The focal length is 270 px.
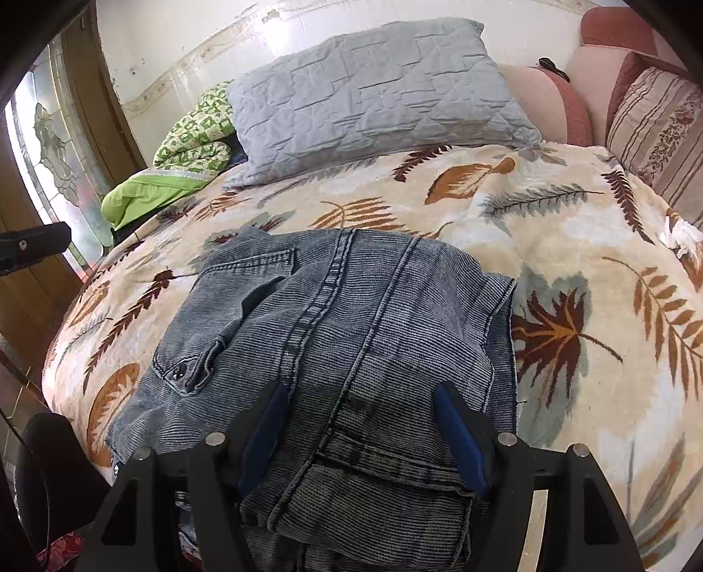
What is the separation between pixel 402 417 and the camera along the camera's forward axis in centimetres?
9.7

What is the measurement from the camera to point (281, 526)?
68 mm

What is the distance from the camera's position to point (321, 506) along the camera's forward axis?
0.07 m

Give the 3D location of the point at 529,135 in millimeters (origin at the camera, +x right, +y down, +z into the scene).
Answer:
(329, -293, 373)

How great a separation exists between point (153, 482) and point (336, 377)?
82 millimetres

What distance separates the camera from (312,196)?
1.289 ft

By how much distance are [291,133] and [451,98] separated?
0.991 feet

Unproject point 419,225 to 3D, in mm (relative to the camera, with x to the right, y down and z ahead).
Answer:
(69, -63, 270)

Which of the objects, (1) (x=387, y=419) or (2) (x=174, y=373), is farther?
(2) (x=174, y=373)

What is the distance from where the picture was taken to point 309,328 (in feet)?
0.42

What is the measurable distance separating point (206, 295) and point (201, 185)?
571 millimetres

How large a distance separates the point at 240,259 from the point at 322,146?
1.114 ft

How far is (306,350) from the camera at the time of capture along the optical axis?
120 millimetres

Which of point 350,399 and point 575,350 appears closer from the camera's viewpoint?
point 350,399

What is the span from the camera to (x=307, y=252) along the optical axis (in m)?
0.18

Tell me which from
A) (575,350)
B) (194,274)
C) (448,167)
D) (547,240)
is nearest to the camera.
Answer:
(575,350)

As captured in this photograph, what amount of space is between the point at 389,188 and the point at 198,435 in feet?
1.13

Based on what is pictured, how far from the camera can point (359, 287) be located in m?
0.14

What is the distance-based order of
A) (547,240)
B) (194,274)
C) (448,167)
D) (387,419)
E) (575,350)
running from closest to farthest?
(387,419), (575,350), (547,240), (194,274), (448,167)

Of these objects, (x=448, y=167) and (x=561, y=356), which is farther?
(x=448, y=167)

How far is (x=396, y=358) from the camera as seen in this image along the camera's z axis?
0.362 feet

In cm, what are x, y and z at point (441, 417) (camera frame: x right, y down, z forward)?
(3.5, 4.9, 9.1)

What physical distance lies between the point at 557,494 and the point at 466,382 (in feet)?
0.22
